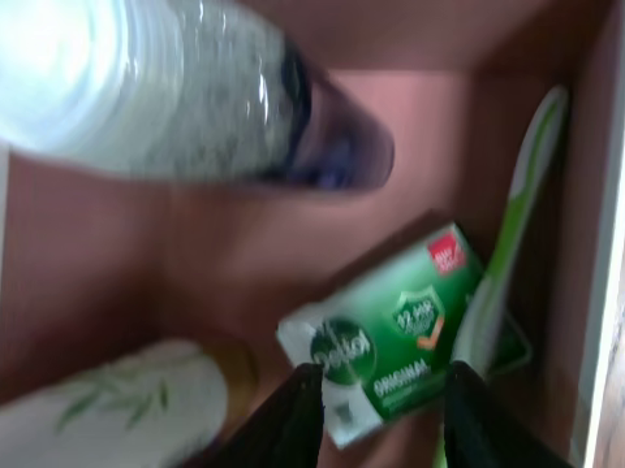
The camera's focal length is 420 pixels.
Query: what's the forward distance to the toothbrush located at (527, 186) from the fingertips along the tool axis
Give it in millimeters.
Result: approx. 83 mm
Query: what's the forward distance to the container located at (104, 264) from the fingertips along the tool axis
Give it in millimeters.
Result: approx. 97 mm
Query: The toothbrush located at (527, 186) sits on which side of the fingers, left or right?
Result: right
Query: What direction, left or right, puts the gripper in line with the container located at (104, 264)?
Result: left
